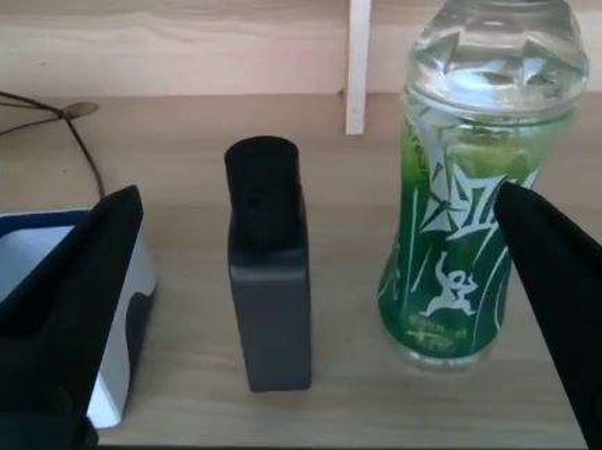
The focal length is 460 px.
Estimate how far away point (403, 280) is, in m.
0.240
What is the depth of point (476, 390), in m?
0.256
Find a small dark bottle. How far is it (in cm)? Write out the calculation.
Position in the image: (269, 231)
Edges: (228, 265), (308, 262)
Apparent size = √((308 − 228)² + (265 − 262)²) = 80 px
Actual size ≈ 3.3 cm
Depth = focal length × actual size ÷ apparent size = 460 × 3.3 ÷ 80 = 19.0 cm
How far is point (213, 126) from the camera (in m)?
0.524
